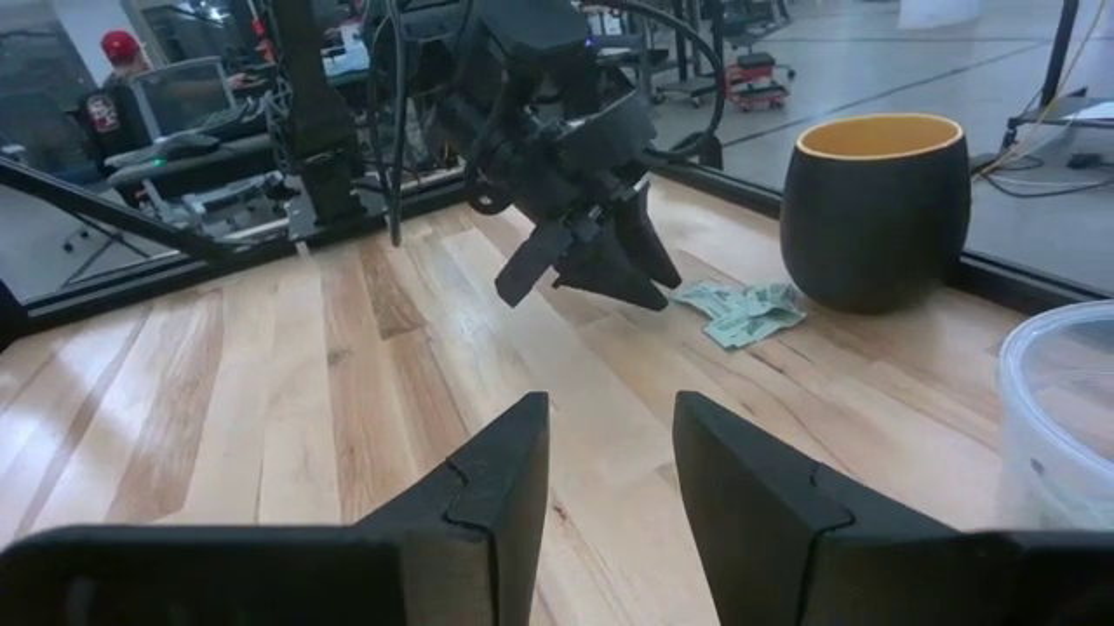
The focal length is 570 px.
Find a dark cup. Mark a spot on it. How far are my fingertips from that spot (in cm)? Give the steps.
Where the fingertips would meet: pixel (613, 412), depth ~ 10.9 cm
Dark cup: pixel (876, 209), depth ~ 30.8 cm
Ahead = object depth - fingertip depth = 30.8 - 10.9 = 19.9 cm
Right of the fingertips ~ 16.4 cm
Down from the fingertips ~ -7.7 cm
Total distance = sqrt(ahead**2 + right**2 + down**2) = sqrt(19.9**2 + 16.4**2 + (-7.7)**2) = 26.9 cm
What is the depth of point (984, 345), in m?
0.317
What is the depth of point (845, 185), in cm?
31.3
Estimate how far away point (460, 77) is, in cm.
35.0
